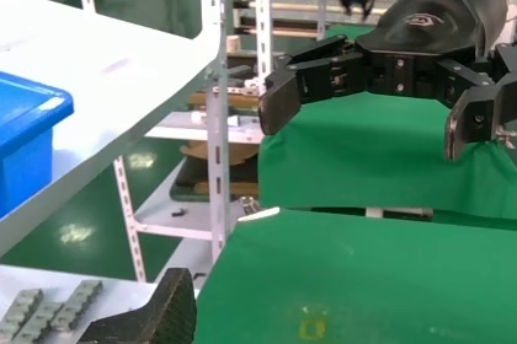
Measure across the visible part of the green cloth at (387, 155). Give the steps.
Actual size: about 63.5 cm
Edge pixels: (262, 144), (516, 168)
Apparent size = sqrt((516 - 262)^2 + (168 - 144)^2) = 255 px
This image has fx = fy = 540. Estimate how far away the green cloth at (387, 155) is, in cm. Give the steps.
Depth = focal length * actual size / apparent size = 540 * 63.5 / 255 = 134.5 cm
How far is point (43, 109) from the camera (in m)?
0.346
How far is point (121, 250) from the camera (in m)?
2.235
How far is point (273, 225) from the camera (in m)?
0.865
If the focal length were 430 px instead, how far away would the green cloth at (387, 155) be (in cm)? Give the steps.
Depth = focal length * actual size / apparent size = 430 * 63.5 / 255 = 107.1 cm
